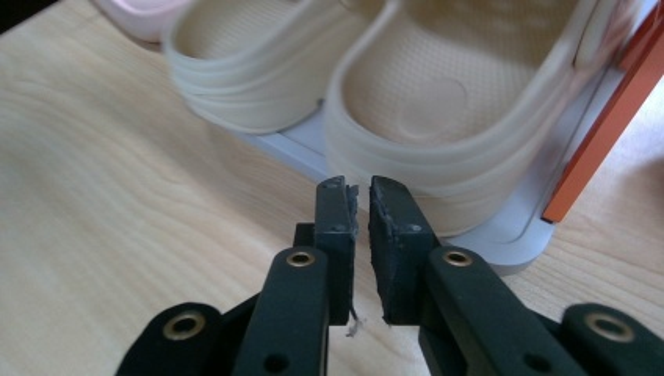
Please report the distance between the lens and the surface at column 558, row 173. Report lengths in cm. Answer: Maybe 15.7 centimetres.
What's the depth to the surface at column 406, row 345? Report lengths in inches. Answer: It's 5.4 inches away.
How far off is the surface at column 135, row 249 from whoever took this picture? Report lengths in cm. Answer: 18.1 centimetres, roughly.
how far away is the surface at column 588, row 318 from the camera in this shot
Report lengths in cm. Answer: Somewhere near 5.6 centimetres.
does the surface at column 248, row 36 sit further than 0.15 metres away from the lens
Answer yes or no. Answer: Yes.
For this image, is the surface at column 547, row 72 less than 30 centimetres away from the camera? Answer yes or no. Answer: Yes.
